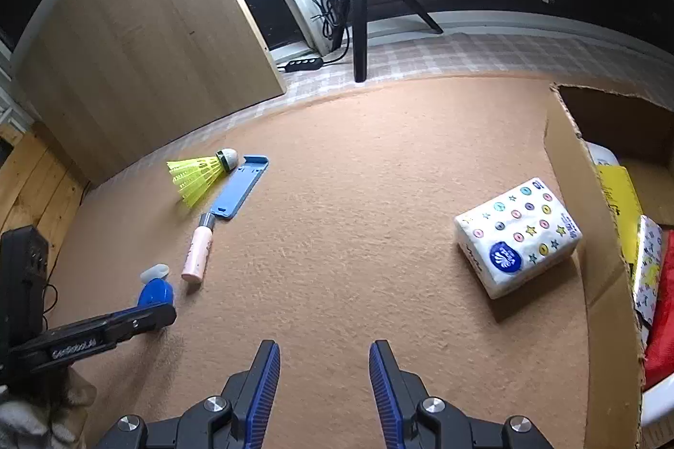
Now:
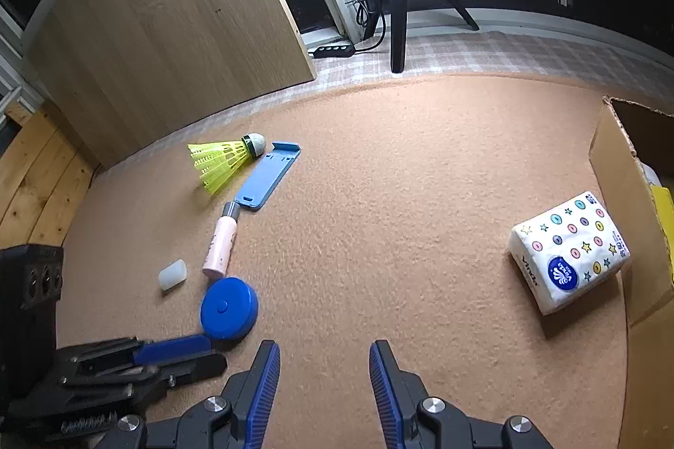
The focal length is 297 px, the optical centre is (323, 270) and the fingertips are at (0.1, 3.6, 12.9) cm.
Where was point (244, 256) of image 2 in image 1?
[218, 262]
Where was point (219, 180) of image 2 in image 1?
[196, 193]
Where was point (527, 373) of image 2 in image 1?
[478, 355]
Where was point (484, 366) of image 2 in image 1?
[434, 350]
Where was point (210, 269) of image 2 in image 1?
[189, 274]
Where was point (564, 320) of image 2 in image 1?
[515, 303]
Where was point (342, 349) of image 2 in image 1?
[302, 340]
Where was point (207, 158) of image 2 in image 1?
[184, 174]
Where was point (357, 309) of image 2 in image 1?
[315, 302]
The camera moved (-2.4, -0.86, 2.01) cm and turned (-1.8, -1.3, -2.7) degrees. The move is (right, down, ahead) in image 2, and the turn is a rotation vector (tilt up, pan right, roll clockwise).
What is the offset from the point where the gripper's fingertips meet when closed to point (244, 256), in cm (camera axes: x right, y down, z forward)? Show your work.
In image 1: (218, 262)
Lens distortion: too large to triangulate
Depth ≈ 24.6 cm
Right of the camera ≈ -6.7 cm
Down from the camera ≈ -1.1 cm
Offset = (right, down, depth) - fingertips = (-6.7, -1.1, 24.6) - (0.1, 3.6, 12.9) = (-6.8, -4.7, 11.7) cm
If I closed now, would that point be between the fingertips? no
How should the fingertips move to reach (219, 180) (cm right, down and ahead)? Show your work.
In image 1: (196, 193)
Lens distortion: too large to triangulate
Depth ≈ 28.4 cm
Right of the camera ≈ -10.8 cm
Down from the camera ≈ -9.3 cm
Offset = (right, down, depth) - fingertips = (-10.8, -9.3, 28.4) - (0.1, 3.6, 12.9) = (-10.9, -12.9, 15.5) cm
If I closed now, would that point be between the fingertips? no
